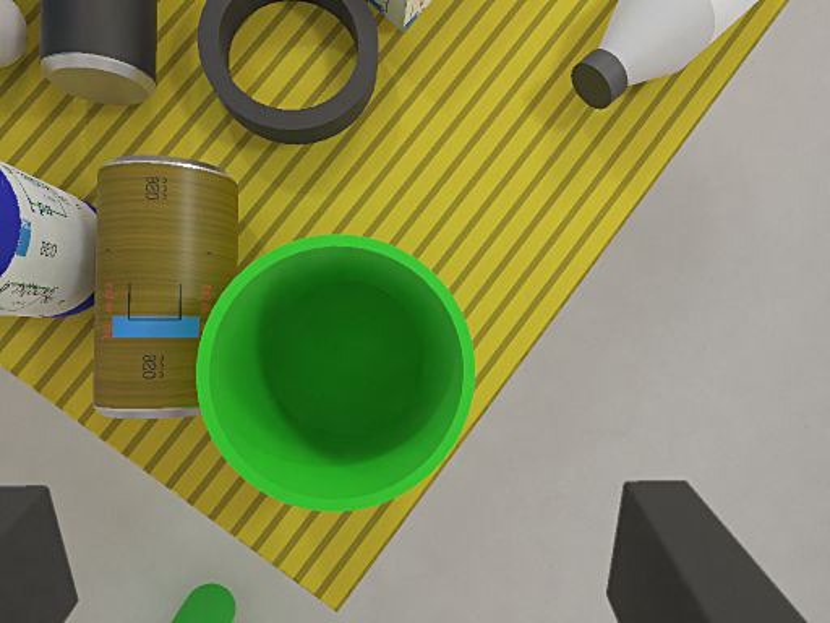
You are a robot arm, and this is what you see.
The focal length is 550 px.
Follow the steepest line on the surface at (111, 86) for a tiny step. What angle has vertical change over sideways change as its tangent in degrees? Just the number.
90
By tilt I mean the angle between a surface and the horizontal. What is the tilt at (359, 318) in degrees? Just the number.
0
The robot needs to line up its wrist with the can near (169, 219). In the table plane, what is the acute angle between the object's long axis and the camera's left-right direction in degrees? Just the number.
90
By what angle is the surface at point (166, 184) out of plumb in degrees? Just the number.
75
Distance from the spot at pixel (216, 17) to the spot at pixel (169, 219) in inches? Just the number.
5.0
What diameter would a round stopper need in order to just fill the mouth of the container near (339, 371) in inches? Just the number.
3.7
